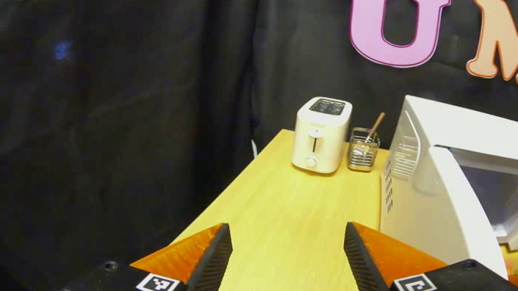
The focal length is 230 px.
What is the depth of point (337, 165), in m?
0.59
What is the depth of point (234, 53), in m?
0.69
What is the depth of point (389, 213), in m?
0.37
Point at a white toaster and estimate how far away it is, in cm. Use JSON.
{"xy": [324, 114], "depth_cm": 56.5}
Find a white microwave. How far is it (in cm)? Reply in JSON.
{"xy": [441, 197], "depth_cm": 18.9}
